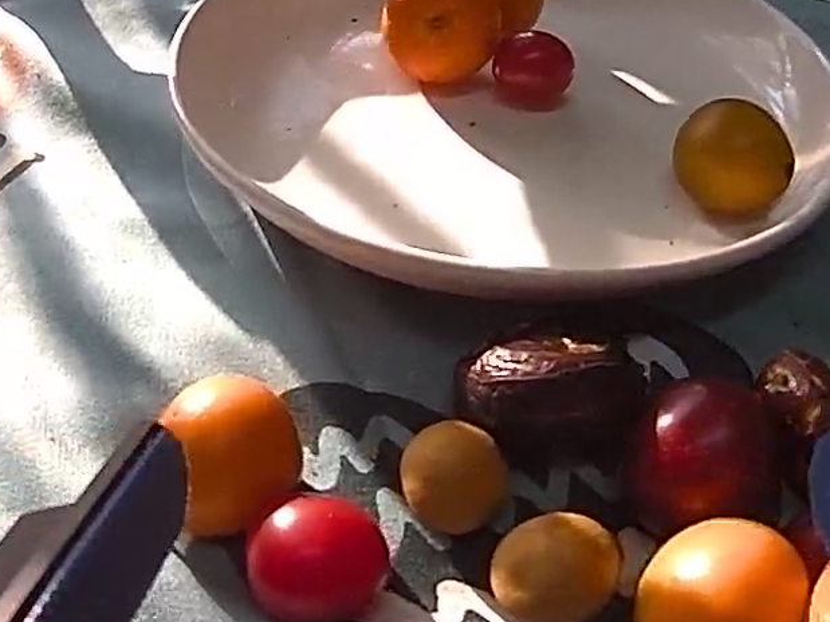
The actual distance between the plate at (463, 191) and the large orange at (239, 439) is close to 12.7 cm.
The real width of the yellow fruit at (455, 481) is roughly 2.4 cm.
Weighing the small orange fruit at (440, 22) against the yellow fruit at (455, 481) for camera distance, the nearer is the yellow fruit.
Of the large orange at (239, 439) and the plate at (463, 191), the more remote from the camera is the plate.
